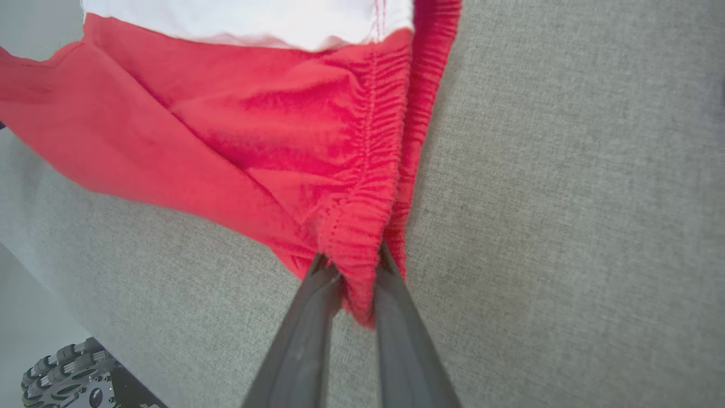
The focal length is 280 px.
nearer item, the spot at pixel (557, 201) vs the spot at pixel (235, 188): The spot at pixel (557, 201).
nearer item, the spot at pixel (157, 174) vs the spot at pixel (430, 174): The spot at pixel (430, 174).
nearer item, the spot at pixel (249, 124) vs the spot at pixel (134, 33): The spot at pixel (249, 124).
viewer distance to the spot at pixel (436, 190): 0.109 meters.
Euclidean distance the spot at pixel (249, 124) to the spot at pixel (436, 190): 0.085 meters.
